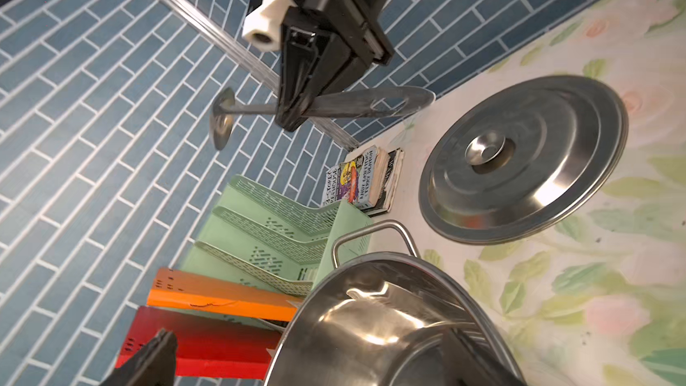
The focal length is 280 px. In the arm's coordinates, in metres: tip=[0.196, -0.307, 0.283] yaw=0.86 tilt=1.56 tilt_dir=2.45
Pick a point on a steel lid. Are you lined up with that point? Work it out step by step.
Steel lid: at (527, 156)
Where the gripper would land if it went straight down: below the image
Gap right in the image ≈ 0.133 m
Gap up in the image ≈ 0.265 m
Image right, in the arm's axes = (cos(yaw), sin(yaw)) = (cos(0.86), sin(0.86)) = (0.652, 0.758)
Image up, in the arm's axes = (-sin(yaw), cos(yaw)) = (-0.758, 0.652)
Move = gap right × image right + gap up × image up = 0.133 × (0.652, 0.758) + 0.265 × (-0.758, 0.652) = (-0.114, 0.274) m
New position = tip + move = (0.196, -0.307) + (-0.114, 0.274) = (0.082, -0.033) m
Length of the move = √((-0.114)² + 0.274²) = 0.297 m
Lined up (within 0.02 m)? 0.297 ≥ 0.02, so no
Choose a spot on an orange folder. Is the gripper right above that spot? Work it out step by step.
Orange folder: at (182, 289)
Where the gripper would land if it went straight down: below the image
Gap right in the image ≈ -0.303 m
Gap up in the image ≈ 0.228 m
Image right, in the arm's axes = (cos(yaw), sin(yaw)) = (cos(0.86), sin(0.86)) = (0.652, 0.758)
Image up, in the arm's axes = (-sin(yaw), cos(yaw)) = (-0.758, 0.652)
Move = gap right × image right + gap up × image up = -0.303 × (0.652, 0.758) + 0.228 × (-0.758, 0.652) = (-0.370, -0.081) m
New position = tip + move = (0.196, -0.307) + (-0.370, -0.081) = (-0.174, -0.388) m
Length of the move = √((-0.370)² + (-0.081)²) = 0.379 m
Lined up (within 0.02 m)? 0.379 ≥ 0.02, so no
